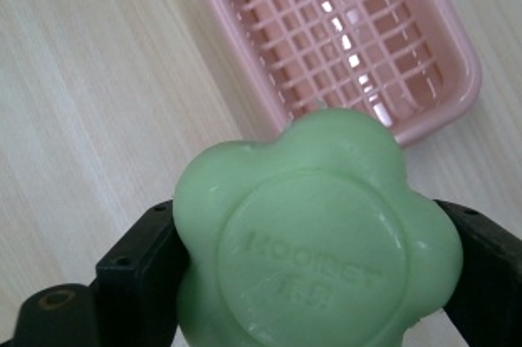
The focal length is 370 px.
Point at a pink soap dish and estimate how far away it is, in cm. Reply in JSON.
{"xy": [368, 52], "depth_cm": 16.2}
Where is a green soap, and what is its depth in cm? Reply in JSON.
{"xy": [324, 248], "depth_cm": 6.7}
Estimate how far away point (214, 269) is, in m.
0.07
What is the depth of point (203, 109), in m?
0.17
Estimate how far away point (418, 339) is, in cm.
17.0
